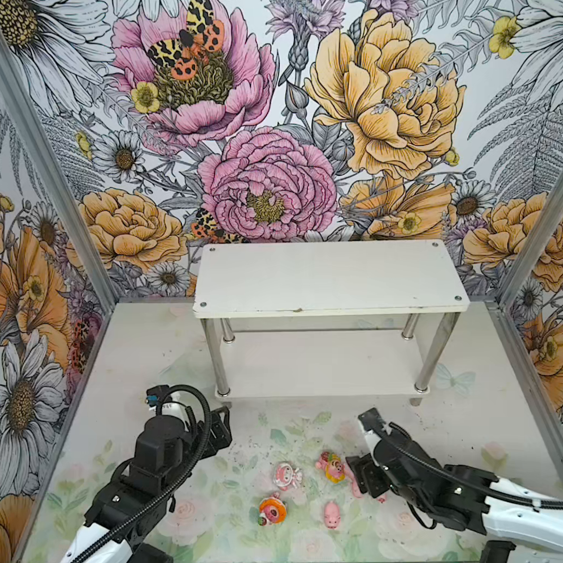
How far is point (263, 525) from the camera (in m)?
0.799
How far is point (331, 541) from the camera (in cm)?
81.4
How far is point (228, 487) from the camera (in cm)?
87.8
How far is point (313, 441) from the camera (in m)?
0.944
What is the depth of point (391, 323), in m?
1.185
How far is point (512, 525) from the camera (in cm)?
52.8
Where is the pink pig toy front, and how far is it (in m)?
(332, 514), 0.823 m
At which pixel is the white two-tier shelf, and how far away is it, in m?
(358, 319), 1.170 m
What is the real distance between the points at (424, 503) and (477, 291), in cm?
87.7
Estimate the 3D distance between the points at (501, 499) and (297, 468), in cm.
44.3
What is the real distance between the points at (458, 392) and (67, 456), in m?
0.931
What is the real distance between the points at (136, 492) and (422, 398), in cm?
68.2
